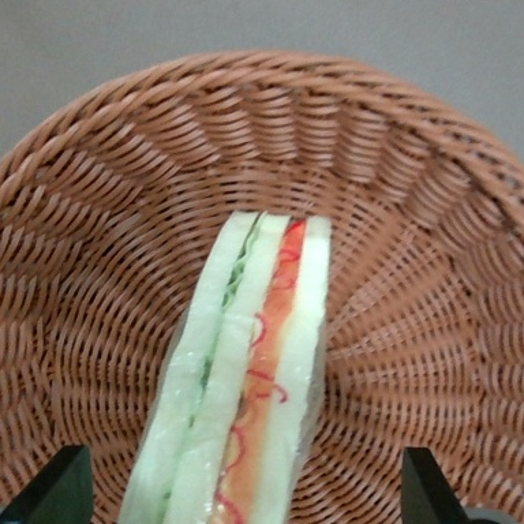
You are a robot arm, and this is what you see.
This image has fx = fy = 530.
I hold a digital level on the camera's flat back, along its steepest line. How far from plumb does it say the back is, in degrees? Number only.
85

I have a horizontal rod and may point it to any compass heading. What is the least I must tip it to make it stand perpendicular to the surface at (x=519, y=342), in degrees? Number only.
30

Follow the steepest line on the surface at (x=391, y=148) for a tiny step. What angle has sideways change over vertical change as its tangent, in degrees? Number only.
27

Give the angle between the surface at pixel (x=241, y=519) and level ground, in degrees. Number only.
40

